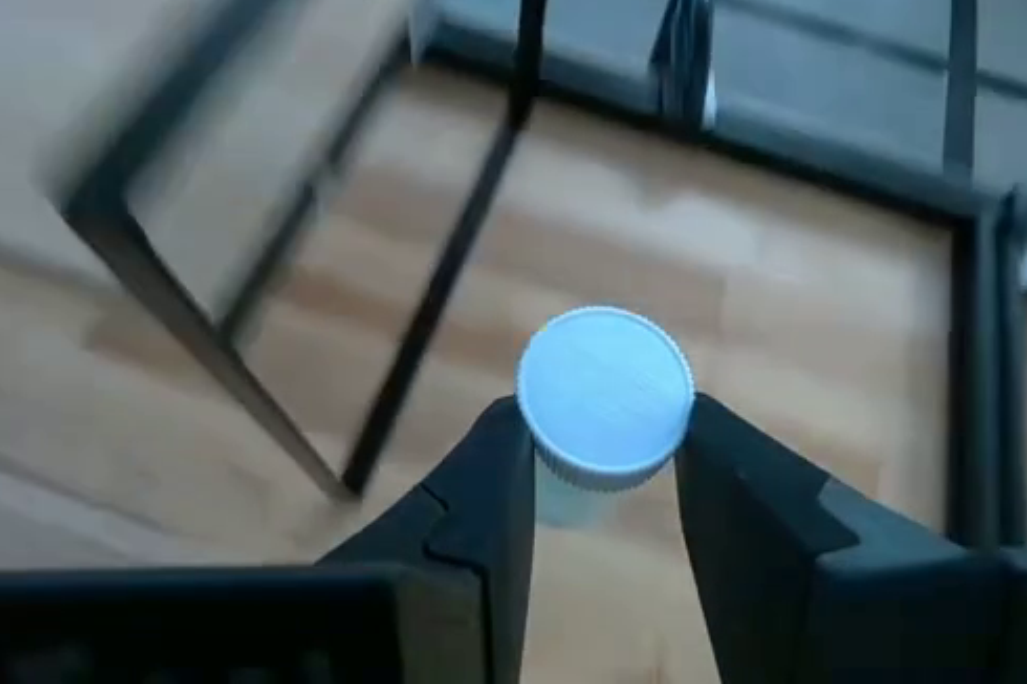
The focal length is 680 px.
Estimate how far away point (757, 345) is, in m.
0.289
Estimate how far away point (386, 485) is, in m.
0.243
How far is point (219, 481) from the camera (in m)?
0.236
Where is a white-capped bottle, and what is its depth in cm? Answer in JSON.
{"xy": [606, 399], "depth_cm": 9.6}
